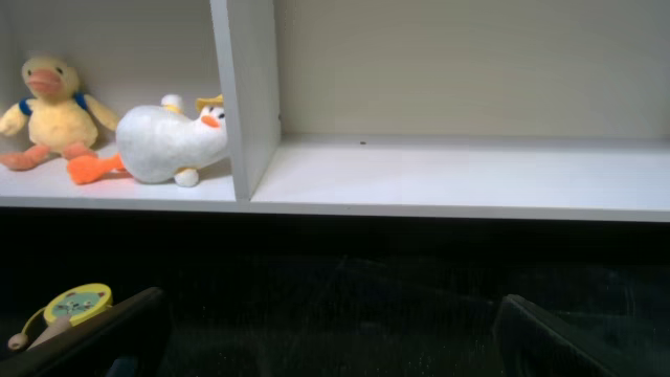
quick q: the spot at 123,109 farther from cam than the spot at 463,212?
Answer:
Yes.
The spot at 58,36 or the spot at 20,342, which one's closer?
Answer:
The spot at 20,342.
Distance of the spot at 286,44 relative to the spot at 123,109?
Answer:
~22.6 centimetres.
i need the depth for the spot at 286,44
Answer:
~43.1 centimetres.
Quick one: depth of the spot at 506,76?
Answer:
~43.7 centimetres.
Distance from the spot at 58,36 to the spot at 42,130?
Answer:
~11.7 centimetres.
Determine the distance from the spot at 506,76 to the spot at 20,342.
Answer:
~56.9 centimetres.
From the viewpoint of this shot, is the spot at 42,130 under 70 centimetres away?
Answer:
Yes.
